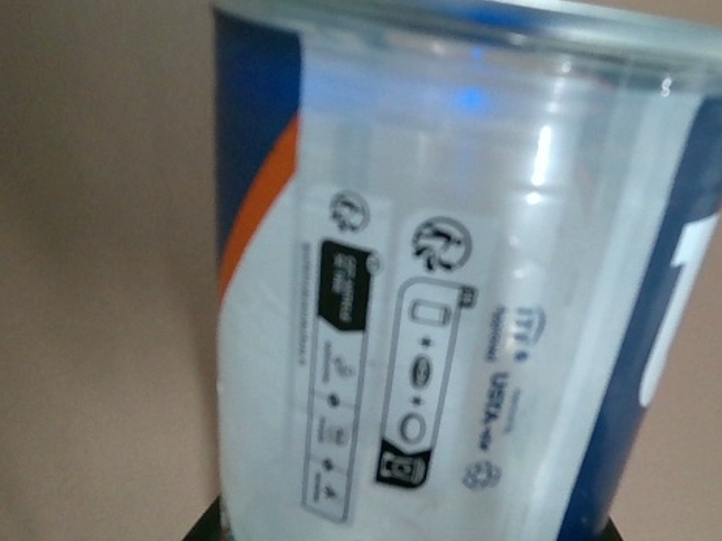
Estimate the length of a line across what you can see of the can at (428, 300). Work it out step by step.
Physical size ≈ 8.2 cm
Opposite edges: (221, 300), (685, 300)
Size in pixels = 685 - 221 = 464 px
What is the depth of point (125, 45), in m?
0.202
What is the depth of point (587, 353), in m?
0.095
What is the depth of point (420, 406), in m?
0.089
